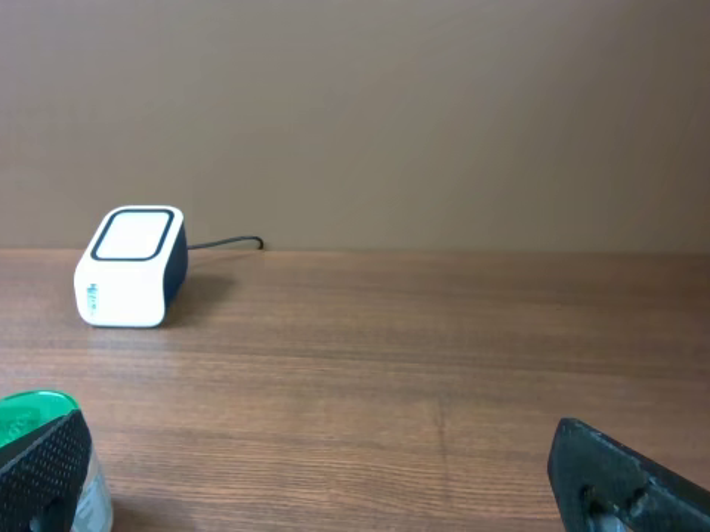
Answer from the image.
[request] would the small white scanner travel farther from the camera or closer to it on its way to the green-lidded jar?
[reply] Closer
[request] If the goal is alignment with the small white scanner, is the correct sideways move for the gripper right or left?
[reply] Left
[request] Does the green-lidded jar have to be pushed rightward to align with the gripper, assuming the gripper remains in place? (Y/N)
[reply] Y
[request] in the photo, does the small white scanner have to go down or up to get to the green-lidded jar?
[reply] Down
